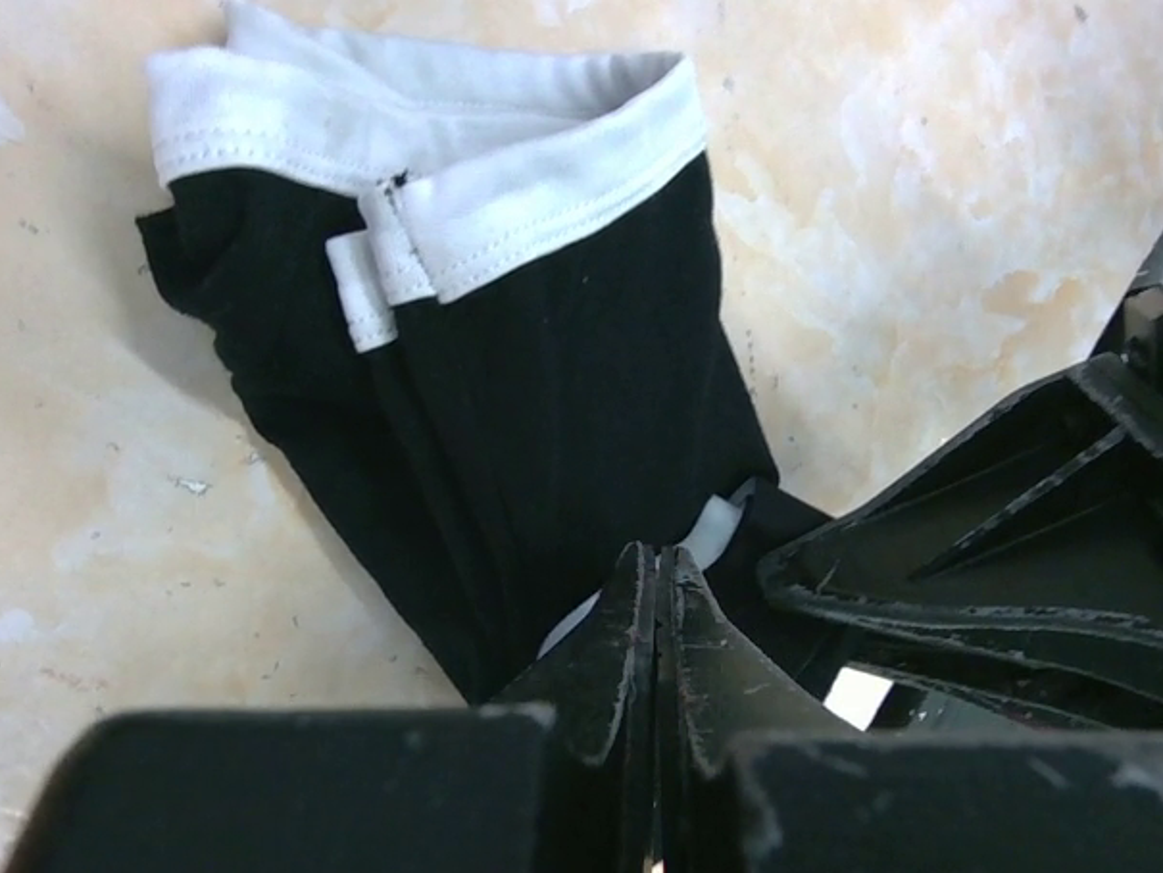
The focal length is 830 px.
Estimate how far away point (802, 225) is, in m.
0.227
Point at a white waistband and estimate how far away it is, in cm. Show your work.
Location: (279, 97)
Endpoints: (152, 128), (658, 188)
Size in pixels = √((658 − 152)² + (188 − 128)²) = 510 px
Actual size ≈ 8.3 cm
Distance from the camera = focal length × actual size ÷ size in pixels = 830 × 8.3 ÷ 510 = 13.5 cm
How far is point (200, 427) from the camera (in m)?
0.155
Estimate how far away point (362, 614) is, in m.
0.171
